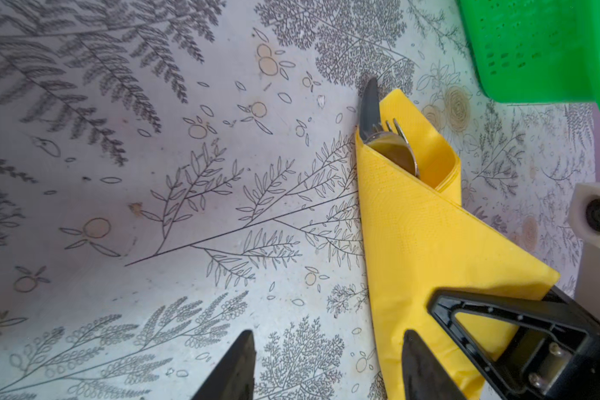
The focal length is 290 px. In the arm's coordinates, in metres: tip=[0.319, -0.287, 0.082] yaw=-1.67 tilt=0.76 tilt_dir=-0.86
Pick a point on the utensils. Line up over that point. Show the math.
Utensils: pixel (392, 143)
Going straight down, the gripper lands at: (252, 291)
Offset right in the picture ~ 0.081 m
Offset up in the picture ~ 0.079 m
Picture right, in the arm's axes = (cos(yaw), sin(yaw)) = (cos(-1.67), sin(-1.67)) = (-0.099, -0.995)
Picture up, in the arm's axes = (-sin(yaw), cos(yaw)) = (0.995, -0.099)
Move = offset right * picture right + offset up * picture up = 0.081 * (-0.099, -0.995) + 0.079 * (0.995, -0.099) = (0.071, -0.088) m
Target = tip + move = (0.319, -0.287) + (0.071, -0.088) = (0.390, -0.375) m
Distance to move = sqrt(0.071**2 + (-0.088)**2) = 0.113 m
Lined up already (within 0.02 m)? 0.113 >= 0.02, so no
